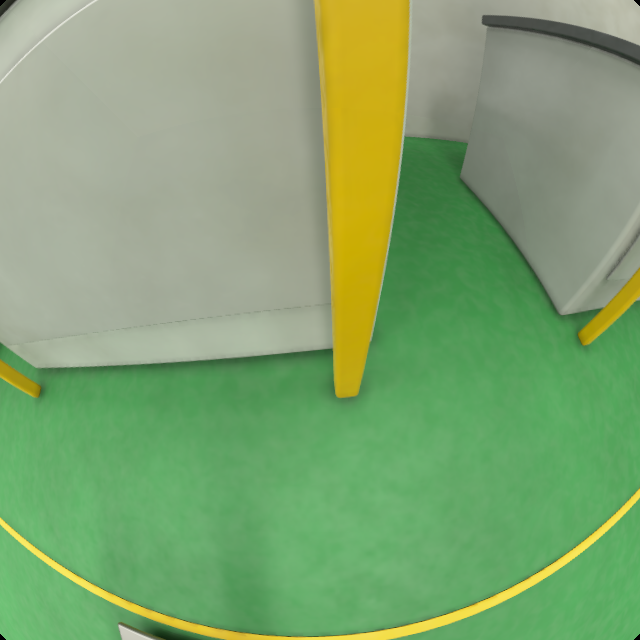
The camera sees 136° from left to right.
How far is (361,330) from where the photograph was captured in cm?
33.0

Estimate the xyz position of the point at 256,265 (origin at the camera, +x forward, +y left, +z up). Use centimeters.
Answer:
(36.4, 8.9, 7.6)

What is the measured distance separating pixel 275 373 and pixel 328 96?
1.840ft

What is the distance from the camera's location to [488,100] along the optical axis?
0.676 metres

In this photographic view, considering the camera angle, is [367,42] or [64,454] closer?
[367,42]

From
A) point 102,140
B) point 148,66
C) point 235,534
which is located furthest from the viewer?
point 235,534

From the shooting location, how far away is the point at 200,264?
0.349 m

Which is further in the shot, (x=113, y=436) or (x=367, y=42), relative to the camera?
(x=113, y=436)

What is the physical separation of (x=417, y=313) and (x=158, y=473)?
756 millimetres

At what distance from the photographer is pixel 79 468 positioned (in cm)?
45.5

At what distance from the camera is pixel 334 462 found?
0.491 m

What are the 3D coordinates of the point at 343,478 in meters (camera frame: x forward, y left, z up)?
(0.472, -0.047, -0.314)

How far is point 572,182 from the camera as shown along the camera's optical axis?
460mm

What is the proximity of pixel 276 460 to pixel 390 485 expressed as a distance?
23.7cm

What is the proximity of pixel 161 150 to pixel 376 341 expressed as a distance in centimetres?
57.3

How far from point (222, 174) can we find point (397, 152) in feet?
0.613

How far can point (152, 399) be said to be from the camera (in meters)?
0.578

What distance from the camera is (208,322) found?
492 millimetres

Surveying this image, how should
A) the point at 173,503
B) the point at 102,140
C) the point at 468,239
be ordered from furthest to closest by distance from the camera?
1. the point at 468,239
2. the point at 173,503
3. the point at 102,140

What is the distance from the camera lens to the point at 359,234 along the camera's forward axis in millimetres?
206

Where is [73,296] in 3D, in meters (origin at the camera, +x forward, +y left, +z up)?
(0.353, 0.458, 0.044)

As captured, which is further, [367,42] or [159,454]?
[159,454]

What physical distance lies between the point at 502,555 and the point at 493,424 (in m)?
0.318
